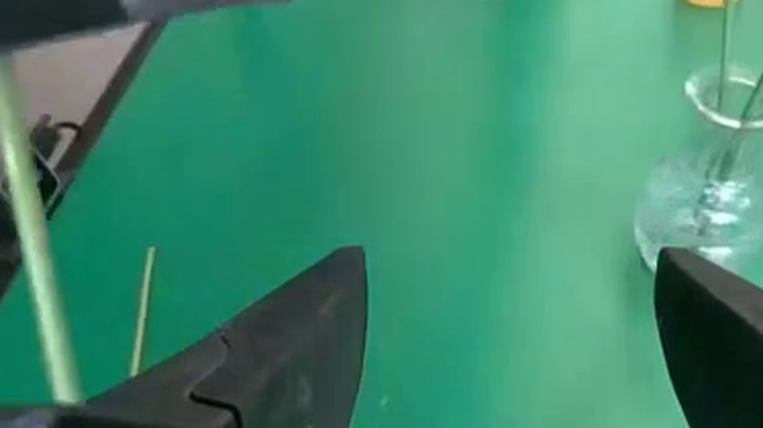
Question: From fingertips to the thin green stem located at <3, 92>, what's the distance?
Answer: 3.9 inches

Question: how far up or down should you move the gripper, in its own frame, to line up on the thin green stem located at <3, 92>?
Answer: 1.1 inches up

